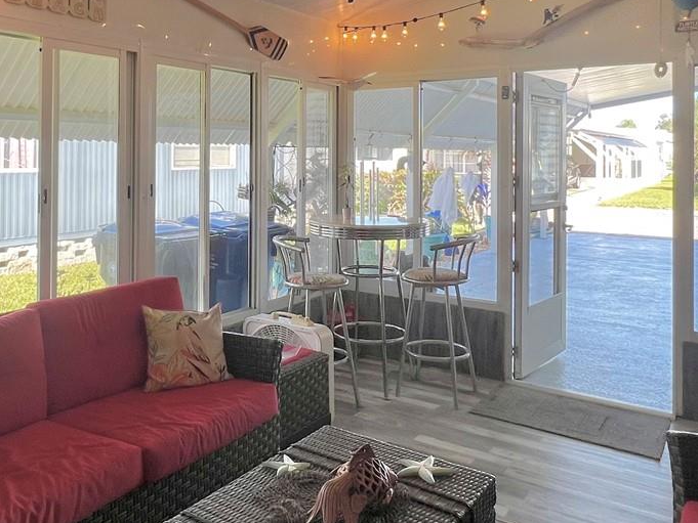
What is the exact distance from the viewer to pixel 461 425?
4227 millimetres

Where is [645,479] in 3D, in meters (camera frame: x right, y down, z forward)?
(1.35, 0.99, 3.74)

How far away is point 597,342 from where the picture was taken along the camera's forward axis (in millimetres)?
6137

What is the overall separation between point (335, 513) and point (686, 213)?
10.8 ft

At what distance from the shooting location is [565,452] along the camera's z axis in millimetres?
3972

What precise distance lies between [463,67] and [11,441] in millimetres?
3903

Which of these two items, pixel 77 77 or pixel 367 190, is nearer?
pixel 77 77

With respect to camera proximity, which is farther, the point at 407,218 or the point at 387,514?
the point at 407,218

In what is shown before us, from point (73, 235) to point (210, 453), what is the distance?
1.41m

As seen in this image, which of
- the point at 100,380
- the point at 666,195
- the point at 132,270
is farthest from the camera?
the point at 666,195

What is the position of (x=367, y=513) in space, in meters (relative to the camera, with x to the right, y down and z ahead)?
(0.02, 0.71, 2.15)

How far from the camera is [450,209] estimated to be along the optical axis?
5.32 m

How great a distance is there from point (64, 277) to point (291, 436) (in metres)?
1.42

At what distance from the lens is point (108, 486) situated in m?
2.26

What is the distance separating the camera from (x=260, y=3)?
4.42m

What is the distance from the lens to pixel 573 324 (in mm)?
6635

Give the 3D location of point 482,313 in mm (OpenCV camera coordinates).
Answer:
(889, 316, 5140)

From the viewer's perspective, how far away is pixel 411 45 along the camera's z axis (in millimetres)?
5130

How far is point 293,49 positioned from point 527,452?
9.92 feet

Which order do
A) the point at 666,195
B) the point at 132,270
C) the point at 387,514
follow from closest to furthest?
the point at 387,514, the point at 132,270, the point at 666,195

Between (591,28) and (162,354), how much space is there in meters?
3.43

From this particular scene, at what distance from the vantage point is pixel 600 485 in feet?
11.9

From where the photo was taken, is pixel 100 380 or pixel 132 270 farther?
pixel 132 270
